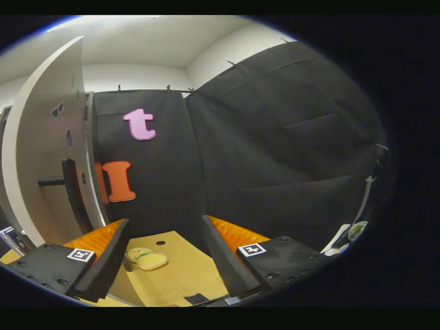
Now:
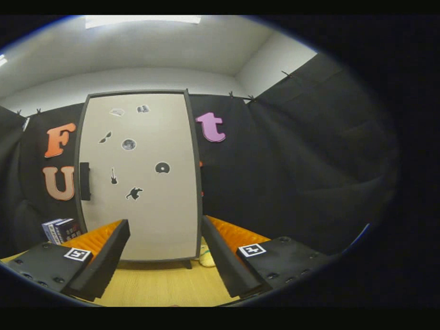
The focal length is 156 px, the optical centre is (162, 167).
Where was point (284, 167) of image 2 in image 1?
[221, 161]
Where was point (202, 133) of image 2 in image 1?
[129, 132]
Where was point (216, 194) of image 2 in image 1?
[147, 192]
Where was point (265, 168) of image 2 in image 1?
[200, 163]
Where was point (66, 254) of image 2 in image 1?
on the gripper
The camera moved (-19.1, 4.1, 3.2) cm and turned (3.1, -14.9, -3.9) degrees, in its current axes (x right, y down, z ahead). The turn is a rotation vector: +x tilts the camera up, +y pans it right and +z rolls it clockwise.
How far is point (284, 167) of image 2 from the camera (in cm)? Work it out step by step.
Match in image 1: (221, 161)
Lens distortion: too large to triangulate
Depth by eye ≈ 81.2 cm
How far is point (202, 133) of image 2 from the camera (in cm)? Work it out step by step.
Match in image 1: (129, 132)
Lens distortion: too large to triangulate
Depth by eye ≈ 95.6 cm
